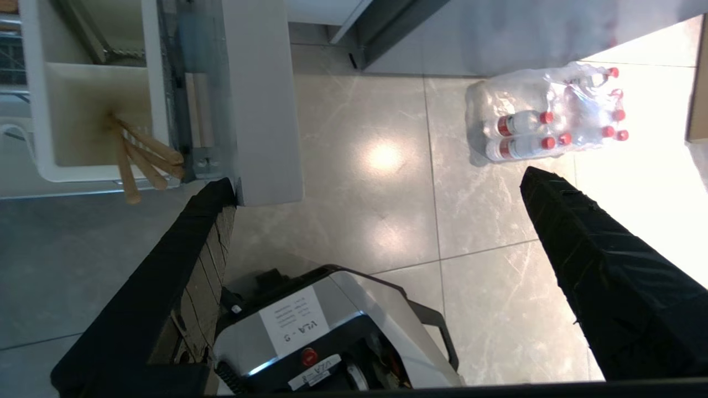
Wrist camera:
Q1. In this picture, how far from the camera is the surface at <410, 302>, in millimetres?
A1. 738

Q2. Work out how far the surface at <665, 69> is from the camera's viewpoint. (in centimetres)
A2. 131.2

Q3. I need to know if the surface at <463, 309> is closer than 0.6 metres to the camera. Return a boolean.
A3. false

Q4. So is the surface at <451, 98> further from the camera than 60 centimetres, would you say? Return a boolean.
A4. true

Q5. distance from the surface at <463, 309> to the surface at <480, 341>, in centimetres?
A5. 13.2

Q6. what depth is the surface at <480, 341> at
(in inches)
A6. 43.1

